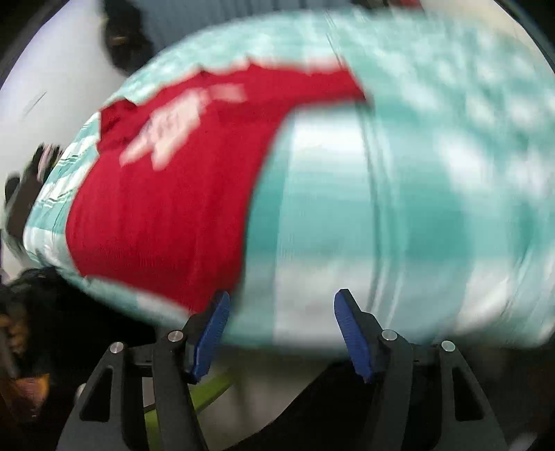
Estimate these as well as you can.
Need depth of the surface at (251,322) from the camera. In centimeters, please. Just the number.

17.8

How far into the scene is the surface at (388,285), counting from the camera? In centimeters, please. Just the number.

14.8

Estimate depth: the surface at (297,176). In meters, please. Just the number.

0.182

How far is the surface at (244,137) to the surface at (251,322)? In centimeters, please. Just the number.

18.2

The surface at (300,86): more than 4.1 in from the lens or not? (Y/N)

Y

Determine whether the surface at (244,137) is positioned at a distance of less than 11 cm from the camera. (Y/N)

N

